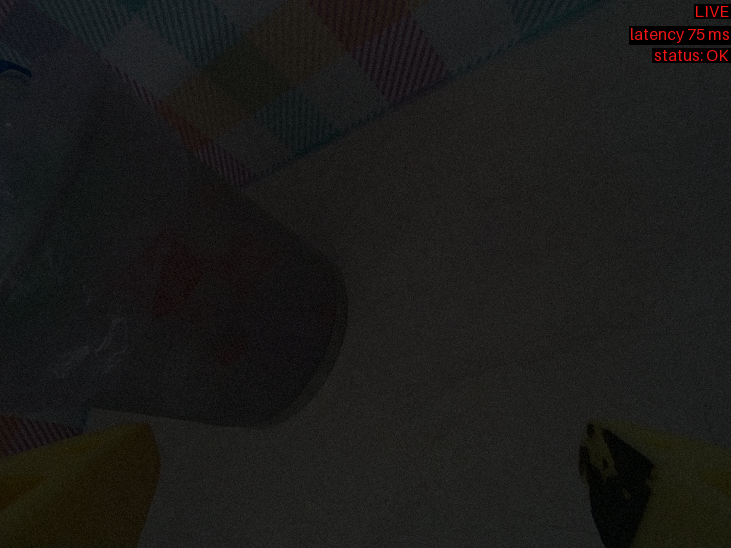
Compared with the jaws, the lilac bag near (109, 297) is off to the left.
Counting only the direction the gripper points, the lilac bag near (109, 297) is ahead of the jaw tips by 0.16 meters.
